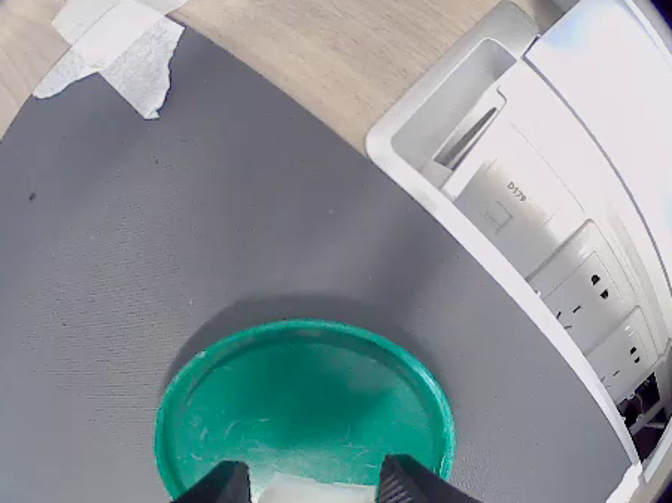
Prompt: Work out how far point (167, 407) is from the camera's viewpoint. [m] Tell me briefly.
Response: It's about 0.097 metres away.

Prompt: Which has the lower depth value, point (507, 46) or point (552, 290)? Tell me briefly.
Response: point (507, 46)

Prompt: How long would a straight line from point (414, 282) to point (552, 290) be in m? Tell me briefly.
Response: About 0.173 metres, straight-line.

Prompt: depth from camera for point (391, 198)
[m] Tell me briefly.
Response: Estimated at 0.115 metres.

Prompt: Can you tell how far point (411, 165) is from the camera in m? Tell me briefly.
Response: Around 0.120 metres.

